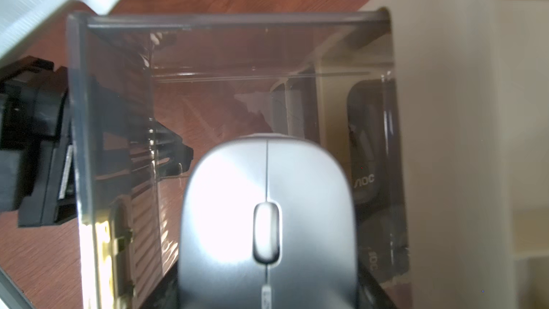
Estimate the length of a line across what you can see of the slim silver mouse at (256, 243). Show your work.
Physical size ≈ 5.4 cm
Edge pixels: (180, 243), (355, 243)
Apparent size = 355 − 180 = 175 px
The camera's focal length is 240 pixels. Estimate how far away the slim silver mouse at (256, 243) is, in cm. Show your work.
Distance from the camera = focal length × physical size / apparent size = 240 × 5.4 / 175 = 7.4 cm
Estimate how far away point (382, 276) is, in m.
0.198
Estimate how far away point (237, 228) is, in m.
0.074
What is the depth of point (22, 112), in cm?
11.4
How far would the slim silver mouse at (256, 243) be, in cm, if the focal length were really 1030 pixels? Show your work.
Distance from the camera = focal length × physical size / apparent size = 1030 × 5.4 / 175 = 31.8 cm
